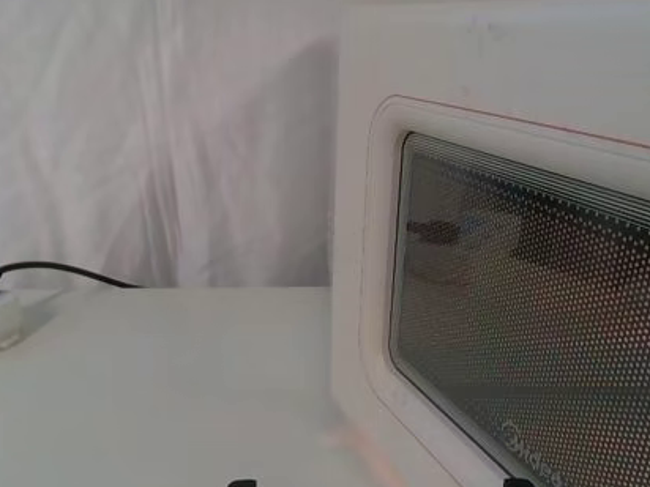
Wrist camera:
Estimate the real-world distance between point column 409, row 408 and the white sheet at column 73, row 112. Report lengths in inches. Roughly is fine.
Around 19 inches
